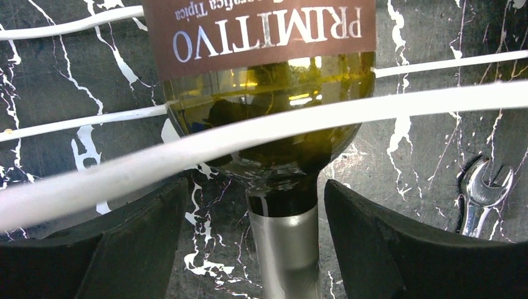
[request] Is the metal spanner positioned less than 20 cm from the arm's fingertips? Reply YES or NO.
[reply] YES
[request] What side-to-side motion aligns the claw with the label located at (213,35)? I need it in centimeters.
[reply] 0.9 cm to the left
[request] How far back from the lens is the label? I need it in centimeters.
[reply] 6.5 cm
